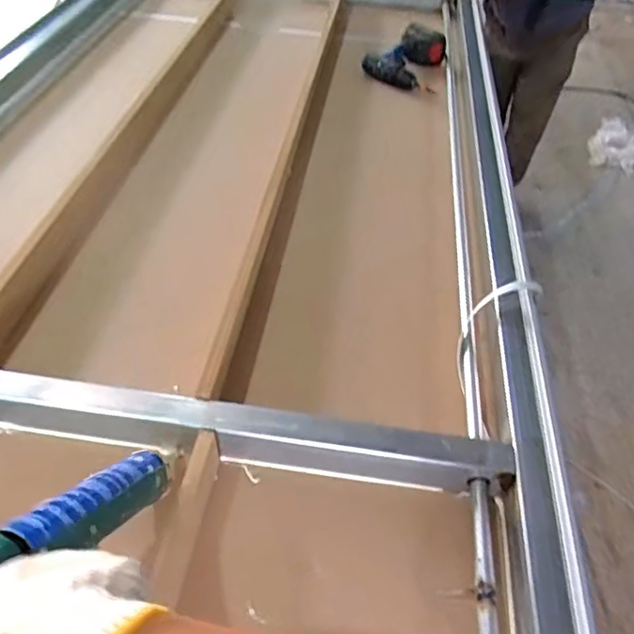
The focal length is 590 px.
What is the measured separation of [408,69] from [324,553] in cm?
124.4

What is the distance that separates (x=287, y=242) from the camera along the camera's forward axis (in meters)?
1.053

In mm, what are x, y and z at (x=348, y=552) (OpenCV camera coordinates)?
(34, 257, 644)

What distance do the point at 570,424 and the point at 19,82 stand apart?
182.7cm

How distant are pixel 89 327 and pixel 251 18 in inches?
54.16

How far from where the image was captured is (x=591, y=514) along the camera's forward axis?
1.742 m

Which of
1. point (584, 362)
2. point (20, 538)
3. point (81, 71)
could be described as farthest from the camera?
point (584, 362)

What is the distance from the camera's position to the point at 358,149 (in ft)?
4.071

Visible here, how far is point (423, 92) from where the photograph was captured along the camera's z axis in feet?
4.738

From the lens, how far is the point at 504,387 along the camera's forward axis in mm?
748

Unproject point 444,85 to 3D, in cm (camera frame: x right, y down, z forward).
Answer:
(31.6, -57.4, 146.1)

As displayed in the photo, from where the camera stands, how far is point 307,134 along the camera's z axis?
1270mm

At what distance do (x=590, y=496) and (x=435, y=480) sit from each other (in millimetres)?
1323

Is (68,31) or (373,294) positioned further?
(68,31)

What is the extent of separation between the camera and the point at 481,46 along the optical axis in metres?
1.537

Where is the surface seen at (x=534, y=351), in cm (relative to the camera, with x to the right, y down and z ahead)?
(28.9, 4.6, 78.4)

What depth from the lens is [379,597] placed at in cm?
60.4

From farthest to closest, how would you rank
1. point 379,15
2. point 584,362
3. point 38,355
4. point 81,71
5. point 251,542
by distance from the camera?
point 584,362 > point 379,15 > point 81,71 > point 38,355 > point 251,542

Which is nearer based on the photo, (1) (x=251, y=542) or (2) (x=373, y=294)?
(1) (x=251, y=542)

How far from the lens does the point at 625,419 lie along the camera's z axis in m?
1.976

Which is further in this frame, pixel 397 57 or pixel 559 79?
pixel 559 79

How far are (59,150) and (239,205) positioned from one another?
41.7 cm

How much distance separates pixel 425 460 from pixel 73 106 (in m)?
1.057
